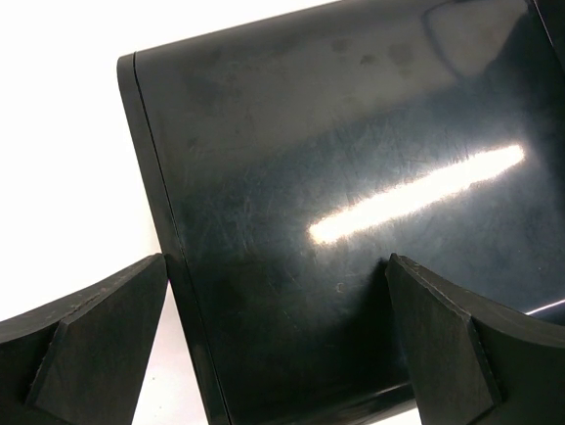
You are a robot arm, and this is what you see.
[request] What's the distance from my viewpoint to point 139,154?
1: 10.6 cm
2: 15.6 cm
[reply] 2
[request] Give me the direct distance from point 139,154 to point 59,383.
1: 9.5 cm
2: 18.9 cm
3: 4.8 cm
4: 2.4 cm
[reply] 1
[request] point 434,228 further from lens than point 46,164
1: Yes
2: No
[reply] 2
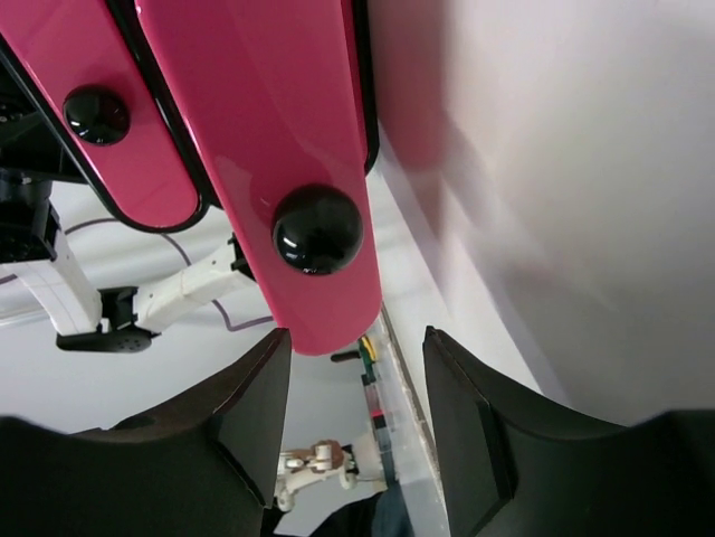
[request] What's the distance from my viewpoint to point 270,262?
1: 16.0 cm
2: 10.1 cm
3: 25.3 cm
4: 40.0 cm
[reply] 1
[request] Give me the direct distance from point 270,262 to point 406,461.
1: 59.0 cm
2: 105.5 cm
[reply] 1
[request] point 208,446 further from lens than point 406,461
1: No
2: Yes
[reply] 1
